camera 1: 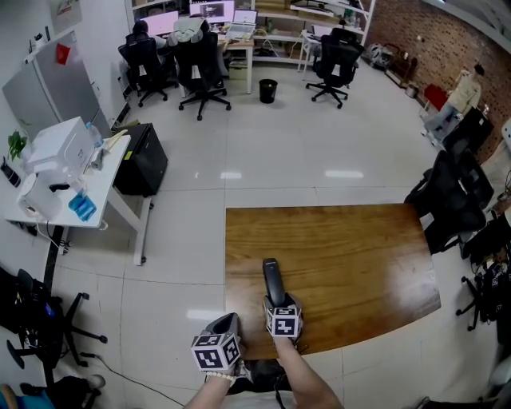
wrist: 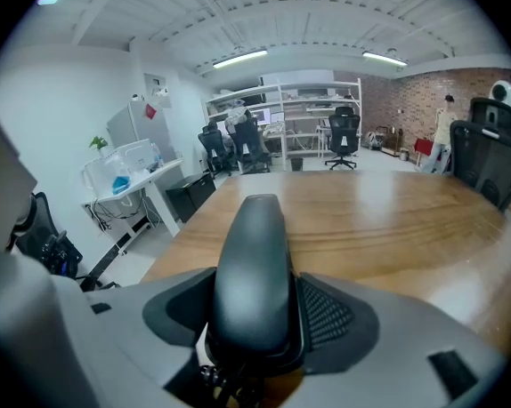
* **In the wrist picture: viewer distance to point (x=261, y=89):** 2.42 m.
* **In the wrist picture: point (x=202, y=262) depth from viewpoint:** 0.15 m.
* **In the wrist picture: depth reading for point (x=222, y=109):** 3.21 m.
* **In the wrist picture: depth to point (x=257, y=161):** 2.06 m.
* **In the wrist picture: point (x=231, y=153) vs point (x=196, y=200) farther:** Point (x=231, y=153).
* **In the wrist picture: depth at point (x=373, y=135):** 2.84 m.
